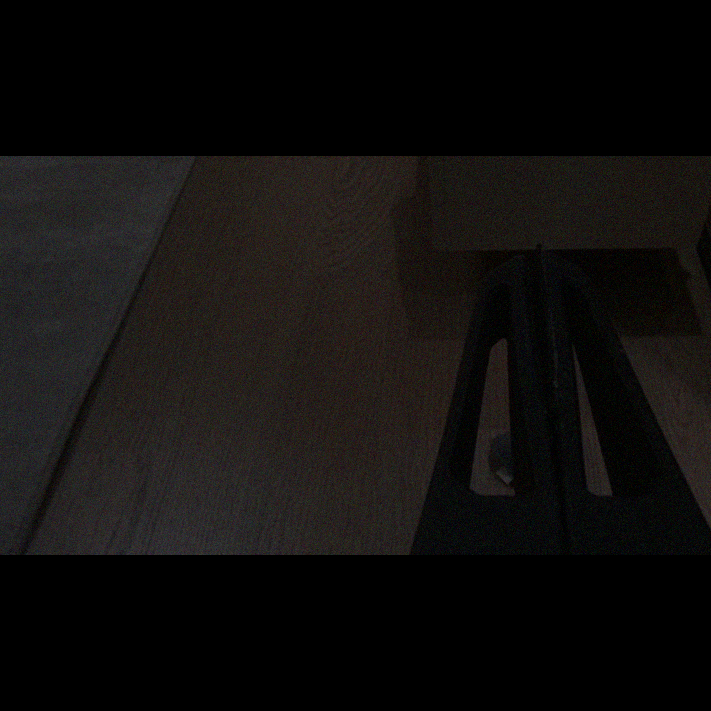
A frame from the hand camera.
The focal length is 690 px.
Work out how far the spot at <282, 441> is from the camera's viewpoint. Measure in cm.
93.1 cm
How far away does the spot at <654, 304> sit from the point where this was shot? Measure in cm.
99.9 cm
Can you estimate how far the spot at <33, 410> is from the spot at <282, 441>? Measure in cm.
34.1 cm
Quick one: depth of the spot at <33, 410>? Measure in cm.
100.5 cm
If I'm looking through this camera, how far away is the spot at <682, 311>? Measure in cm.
98.3 cm
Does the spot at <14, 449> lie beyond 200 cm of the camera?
nope
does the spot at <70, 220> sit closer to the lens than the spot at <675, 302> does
nope
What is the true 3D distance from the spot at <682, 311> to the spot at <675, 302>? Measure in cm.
2.2 cm
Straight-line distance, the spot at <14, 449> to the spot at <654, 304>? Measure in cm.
90.9 cm
